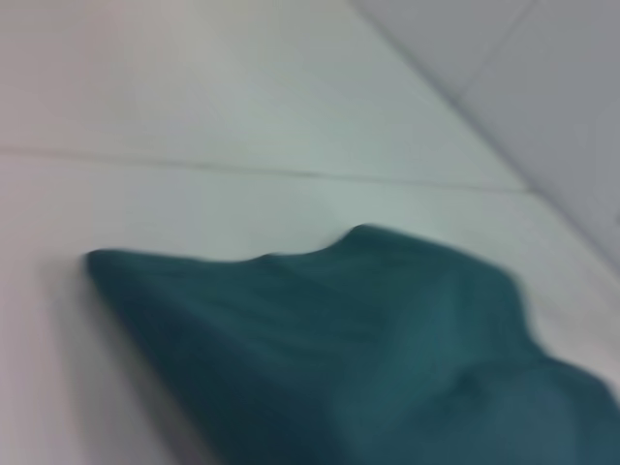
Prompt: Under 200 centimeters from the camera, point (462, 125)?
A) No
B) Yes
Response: B

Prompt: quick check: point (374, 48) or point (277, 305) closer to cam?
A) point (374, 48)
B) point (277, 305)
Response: B

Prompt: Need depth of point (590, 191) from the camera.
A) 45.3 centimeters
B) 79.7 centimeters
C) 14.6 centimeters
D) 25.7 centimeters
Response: B

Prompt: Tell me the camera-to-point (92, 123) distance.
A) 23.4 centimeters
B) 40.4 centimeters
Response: B

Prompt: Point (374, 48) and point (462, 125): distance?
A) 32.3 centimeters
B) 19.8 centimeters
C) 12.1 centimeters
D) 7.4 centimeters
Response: B

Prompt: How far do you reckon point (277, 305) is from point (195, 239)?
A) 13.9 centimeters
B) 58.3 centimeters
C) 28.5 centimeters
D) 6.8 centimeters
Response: D

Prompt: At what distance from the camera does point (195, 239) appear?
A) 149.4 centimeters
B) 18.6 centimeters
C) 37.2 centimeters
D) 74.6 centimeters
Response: C

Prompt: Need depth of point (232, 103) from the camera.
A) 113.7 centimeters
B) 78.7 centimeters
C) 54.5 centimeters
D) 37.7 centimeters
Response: C

